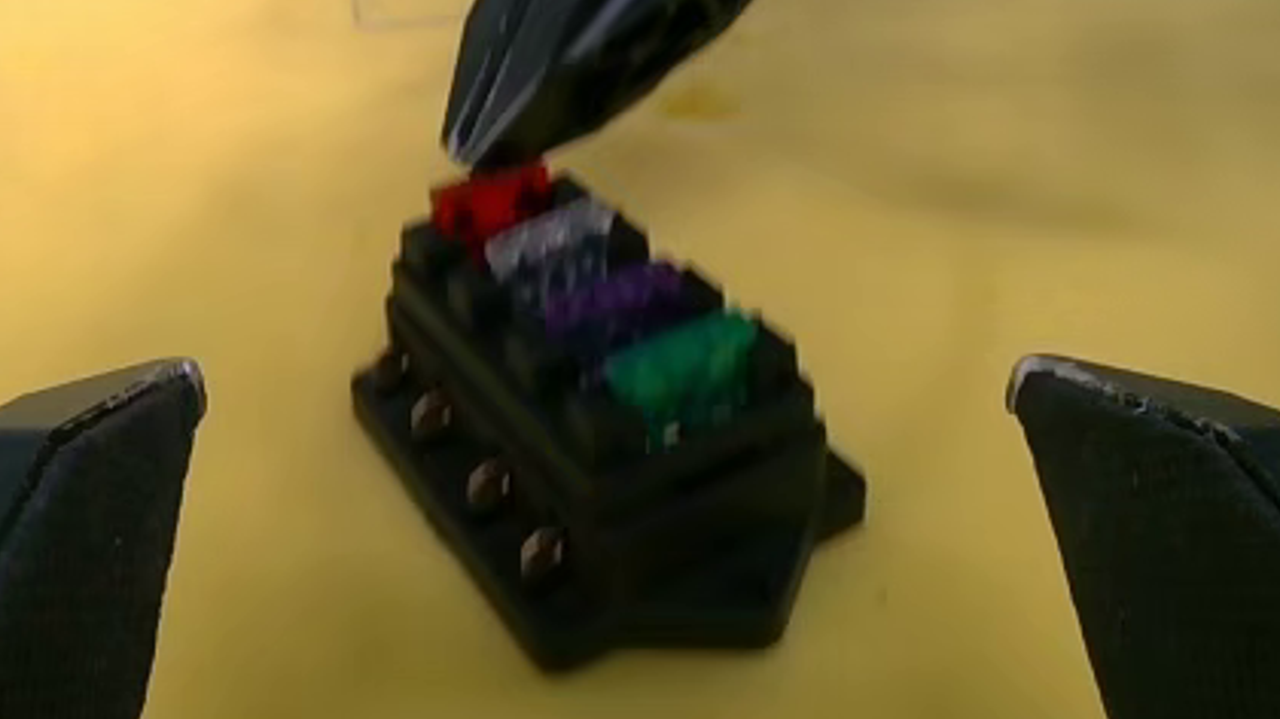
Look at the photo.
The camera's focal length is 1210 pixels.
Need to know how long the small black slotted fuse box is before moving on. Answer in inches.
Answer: close to 3 inches
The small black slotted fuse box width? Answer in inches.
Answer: I'd put it at 2 inches.
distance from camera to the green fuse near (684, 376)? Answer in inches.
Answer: 6 inches from the camera.
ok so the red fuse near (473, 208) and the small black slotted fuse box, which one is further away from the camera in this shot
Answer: The red fuse lies farther out.
